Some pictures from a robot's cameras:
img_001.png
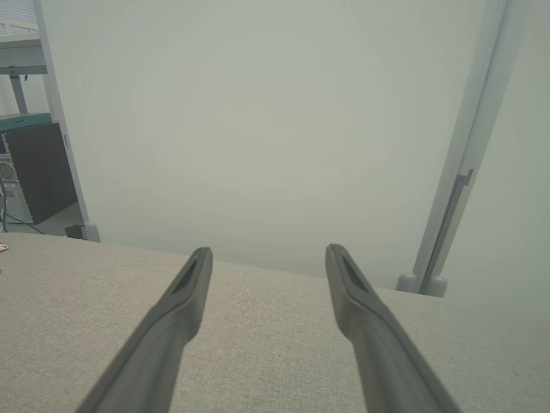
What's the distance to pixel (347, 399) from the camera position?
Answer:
254 millimetres or so.
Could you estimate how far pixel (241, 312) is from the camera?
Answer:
Estimated at 344 millimetres.
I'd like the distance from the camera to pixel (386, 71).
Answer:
529 millimetres from the camera.
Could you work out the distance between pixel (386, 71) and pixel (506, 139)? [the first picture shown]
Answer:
Around 264 millimetres.
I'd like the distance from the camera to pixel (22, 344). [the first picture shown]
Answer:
About 278 millimetres from the camera.
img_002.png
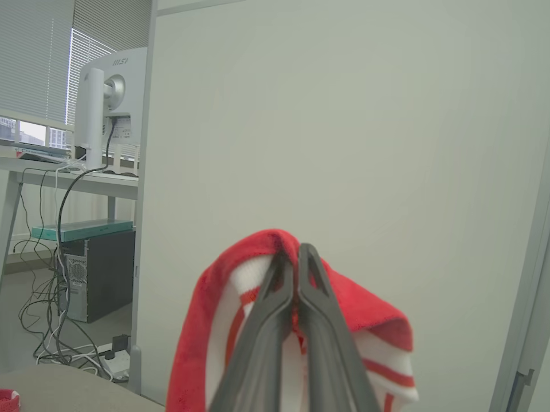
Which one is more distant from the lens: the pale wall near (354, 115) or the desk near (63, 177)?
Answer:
The desk is the farther one.
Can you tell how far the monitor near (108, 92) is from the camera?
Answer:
Around 916 millimetres.
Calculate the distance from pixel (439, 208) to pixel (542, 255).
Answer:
It comes to 186 millimetres.
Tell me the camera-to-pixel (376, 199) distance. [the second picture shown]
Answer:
Its depth is about 542 millimetres.
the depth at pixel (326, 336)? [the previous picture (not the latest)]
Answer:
321 millimetres.
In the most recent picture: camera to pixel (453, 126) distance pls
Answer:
The camera is 479 millimetres from pixel (453, 126).
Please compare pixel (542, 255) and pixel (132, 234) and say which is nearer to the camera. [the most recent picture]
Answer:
Pixel (542, 255), it seems.
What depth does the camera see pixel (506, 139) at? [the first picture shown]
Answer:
Close to 540 millimetres.
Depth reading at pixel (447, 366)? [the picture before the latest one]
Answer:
Pixel (447, 366) sits about 298 millimetres away.
